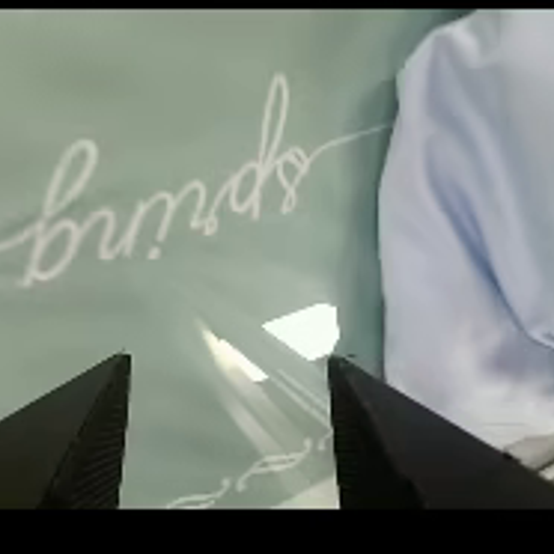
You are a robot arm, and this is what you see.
How far into the scene is the point at (180, 421), counting from the camera in centimetres? Number only. -> 24.5
Let me know the depth of the point at (338, 224). Answer in centimetres. Number only. -> 25.6
How much distance separates the camera from the point at (90, 221) in centimetres? Number only. -> 21.0
Which sits closer to the camera, the point at (457, 99) or the point at (96, 293), in this frame? -> point at (96, 293)
Is distance camera to the point at (305, 212) smaller than 54 centimeters? Reply YES or NO. -> YES
Estimate the camera's range to the point at (454, 227). Answer in centimetres. Number only. -> 28.6
What is the direct line distance between the point at (454, 227) and the point at (96, 293) in centimetres? Number only. -> 14.5
